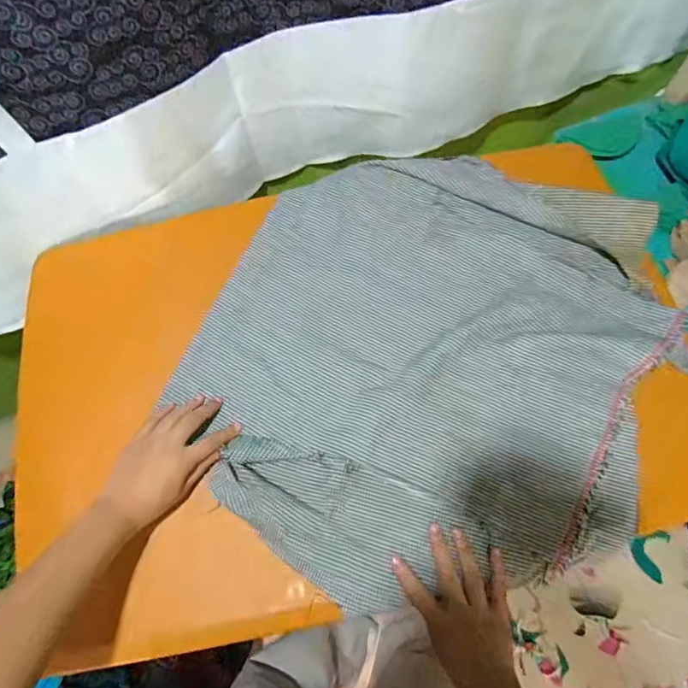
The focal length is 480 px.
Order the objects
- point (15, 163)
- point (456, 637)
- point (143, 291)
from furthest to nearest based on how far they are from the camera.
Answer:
point (143, 291) → point (15, 163) → point (456, 637)

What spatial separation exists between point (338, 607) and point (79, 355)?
48.5cm

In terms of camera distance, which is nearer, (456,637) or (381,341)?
(456,637)

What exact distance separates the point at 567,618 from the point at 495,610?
0.78 m

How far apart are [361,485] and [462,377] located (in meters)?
0.16

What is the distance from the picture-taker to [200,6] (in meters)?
0.45

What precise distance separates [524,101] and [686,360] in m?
0.44

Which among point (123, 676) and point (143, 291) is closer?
point (123, 676)

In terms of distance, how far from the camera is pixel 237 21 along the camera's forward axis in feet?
1.58

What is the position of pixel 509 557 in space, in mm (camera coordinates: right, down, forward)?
(159, 205, 470)

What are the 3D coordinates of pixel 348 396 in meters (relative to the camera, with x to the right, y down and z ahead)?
(0.005, 0.059, 0.542)

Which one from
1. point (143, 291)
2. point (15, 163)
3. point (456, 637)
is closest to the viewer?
point (456, 637)

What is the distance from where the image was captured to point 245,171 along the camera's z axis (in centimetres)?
68.0

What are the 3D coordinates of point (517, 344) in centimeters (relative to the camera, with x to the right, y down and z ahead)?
(19.3, -0.1, 53.6)

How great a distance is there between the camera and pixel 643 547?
107.6 cm

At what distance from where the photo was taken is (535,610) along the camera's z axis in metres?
1.08

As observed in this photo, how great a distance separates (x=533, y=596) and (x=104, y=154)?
1174 mm

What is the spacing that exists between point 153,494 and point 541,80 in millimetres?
738

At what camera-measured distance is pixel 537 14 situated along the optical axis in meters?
0.58

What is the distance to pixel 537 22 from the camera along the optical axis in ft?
1.94

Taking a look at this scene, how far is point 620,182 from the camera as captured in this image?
0.73m

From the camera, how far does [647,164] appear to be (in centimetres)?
72.2

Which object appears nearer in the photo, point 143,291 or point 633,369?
point 633,369
